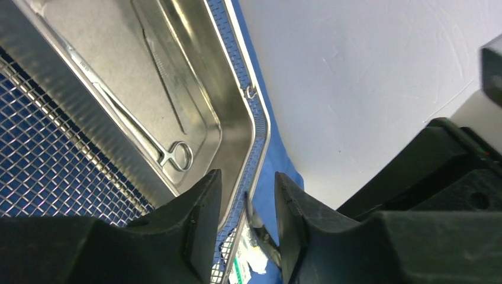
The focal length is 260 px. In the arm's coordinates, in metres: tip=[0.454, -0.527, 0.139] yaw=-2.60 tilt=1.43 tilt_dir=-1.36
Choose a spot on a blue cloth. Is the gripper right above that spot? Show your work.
Blue cloth: at (277, 163)
Going straight down, the gripper lands at: (163, 182)
Offset right in the image ≈ 0.388 m
Offset up in the image ≈ 0.115 m
Image right, in the arm's axes = (cos(yaw), sin(yaw)) = (cos(-2.60), sin(-2.60)) = (-0.857, -0.516)
Image up, in the arm's axes = (-sin(yaw), cos(yaw)) = (0.516, -0.857)
Move = offset right × image right + offset up × image up = 0.388 × (-0.857, -0.516) + 0.115 × (0.516, -0.857) = (-0.273, -0.299) m
Target = tip + move = (0.454, -0.527) + (-0.273, -0.299) = (0.181, -0.826) m
Length of the move = √((-0.273)² + (-0.299)²) = 0.405 m
Lined up (within 0.02 m)? 0.405 ≥ 0.02, so no
